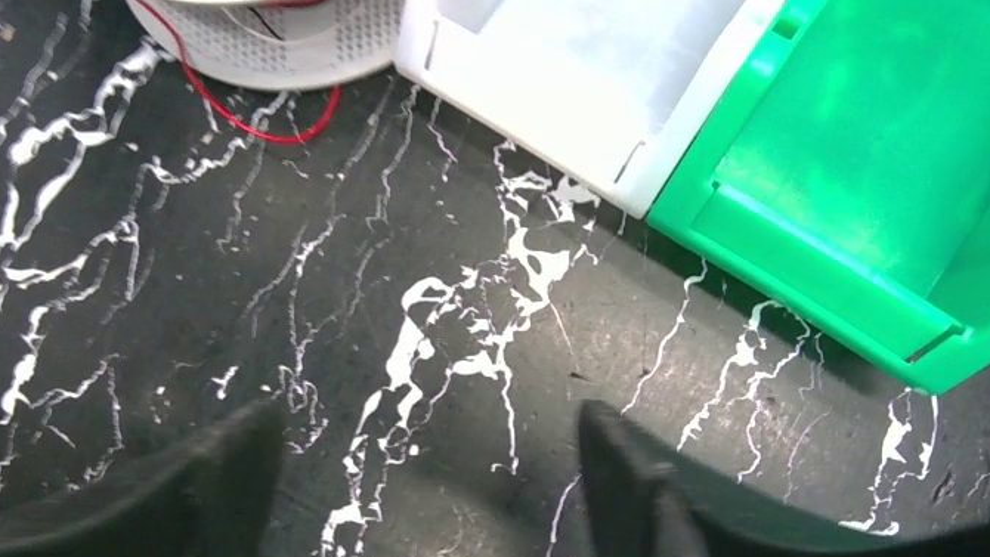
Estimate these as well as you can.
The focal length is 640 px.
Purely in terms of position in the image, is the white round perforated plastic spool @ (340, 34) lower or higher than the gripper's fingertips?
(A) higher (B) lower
A
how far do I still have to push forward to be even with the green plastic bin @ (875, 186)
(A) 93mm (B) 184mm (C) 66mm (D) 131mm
D
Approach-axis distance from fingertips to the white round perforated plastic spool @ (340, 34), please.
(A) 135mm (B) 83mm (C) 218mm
C
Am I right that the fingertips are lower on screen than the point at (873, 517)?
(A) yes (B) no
B
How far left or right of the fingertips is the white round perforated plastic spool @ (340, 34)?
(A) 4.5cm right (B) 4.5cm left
B
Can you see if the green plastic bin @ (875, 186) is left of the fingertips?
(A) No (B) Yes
A
